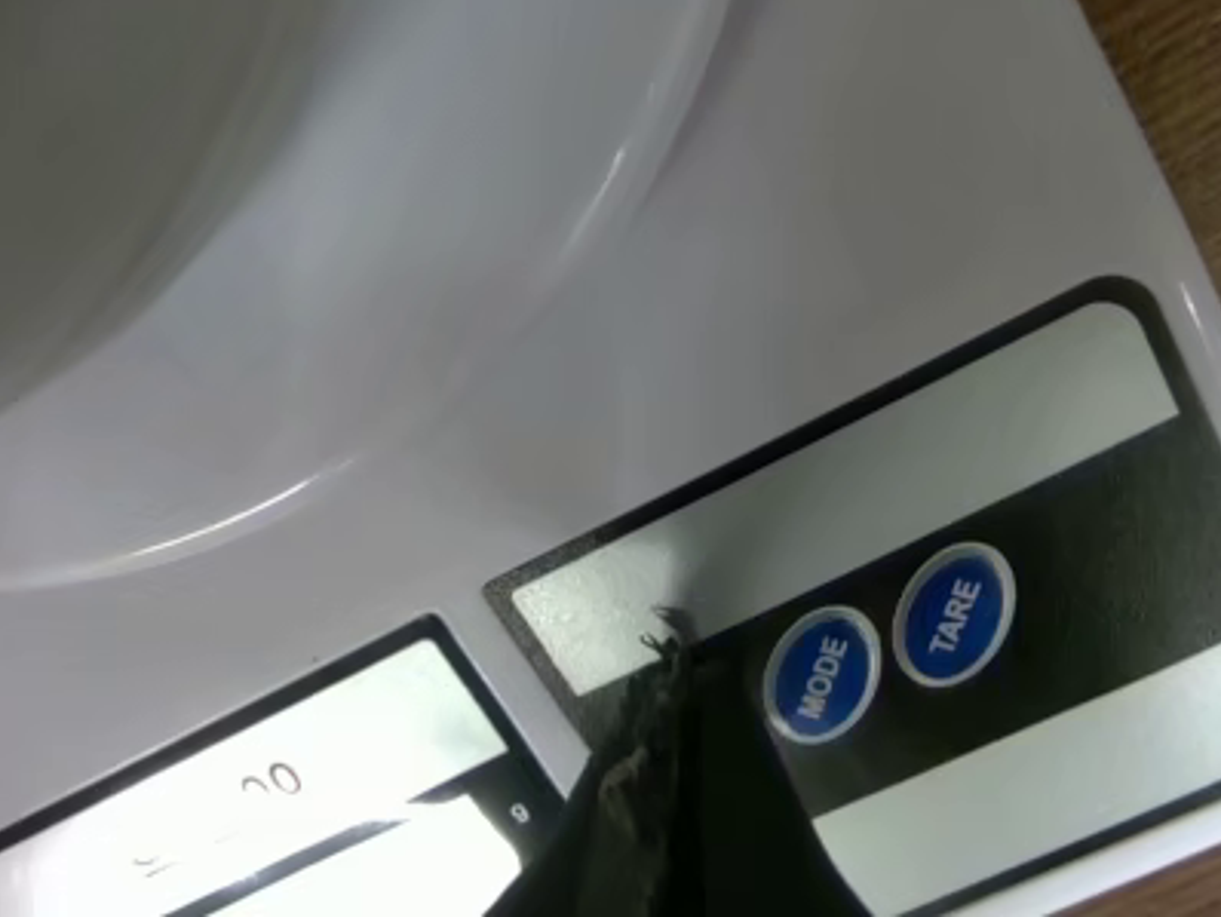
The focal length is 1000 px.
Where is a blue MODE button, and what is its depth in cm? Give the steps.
Position in the image: (823, 667)
Endpoints: (765, 676), (878, 676)
Size in the image = 878 - 765 = 113 px
True size ≈ 1.1 cm
Distance from the camera = focal length * true size / size in the image = 1000 * 1.1 / 113 = 9.7 cm
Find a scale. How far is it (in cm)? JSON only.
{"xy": [866, 424], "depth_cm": 9.2}
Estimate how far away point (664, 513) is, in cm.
9.5
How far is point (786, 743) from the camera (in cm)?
10.1
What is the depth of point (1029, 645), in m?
0.097
